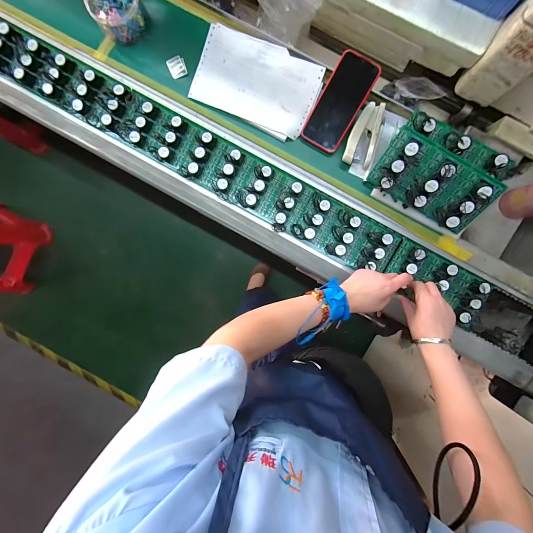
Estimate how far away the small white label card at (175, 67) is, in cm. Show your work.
Opposite edges: (172, 57), (182, 77)
Actual size across the view ≈ 4.5 cm
Size in the image = √((182 - 172)² + (77 - 57)²) = 22 px
Focal length ≈ 270 px
Depth = focal length × actual size / size in the image = 270 × 4.5 / 22 = 55.2 cm
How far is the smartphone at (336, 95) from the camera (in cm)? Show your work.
Opposite edges: (365, 55), (314, 146)
Actual size across the view ≈ 19.7 cm
Size in the image = √((365 - 314)² + (146 - 55)²) = 104 px
Depth = focal length × actual size / size in the image = 270 × 19.7 / 104 = 51.1 cm
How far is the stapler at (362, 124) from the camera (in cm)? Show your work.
Opposite edges: (384, 102), (363, 169)
Actual size across the view ≈ 13.4 cm
Size in the image = √((384 - 363)² + (169 - 102)²) = 70 px
Depth = focal length × actual size / size in the image = 270 × 13.4 / 70 = 51.7 cm
